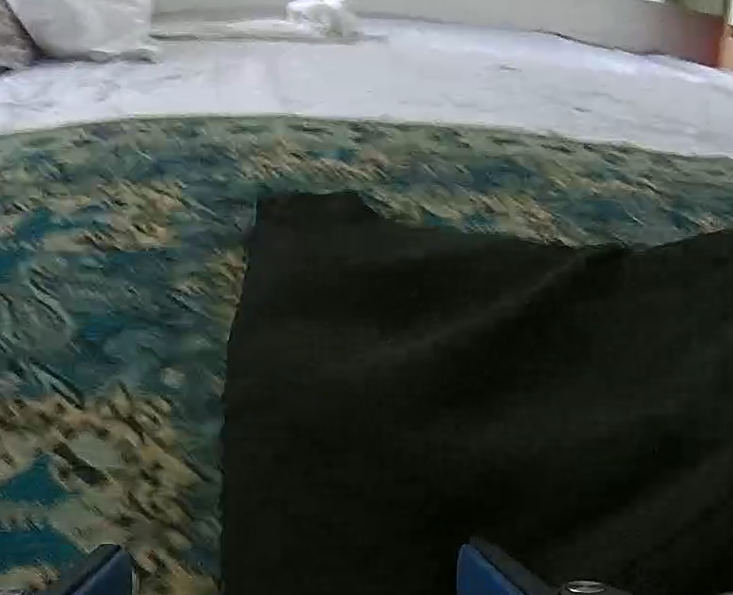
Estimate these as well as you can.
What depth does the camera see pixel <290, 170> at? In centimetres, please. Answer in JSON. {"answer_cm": 47.5}
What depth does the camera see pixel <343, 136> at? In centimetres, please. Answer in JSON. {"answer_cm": 57.0}
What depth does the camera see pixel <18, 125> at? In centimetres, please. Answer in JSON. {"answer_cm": 58.6}
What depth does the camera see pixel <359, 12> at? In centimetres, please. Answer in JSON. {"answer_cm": 159.4}
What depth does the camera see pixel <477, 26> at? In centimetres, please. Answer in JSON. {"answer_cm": 160.7}
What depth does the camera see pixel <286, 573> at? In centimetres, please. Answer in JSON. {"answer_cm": 15.1}
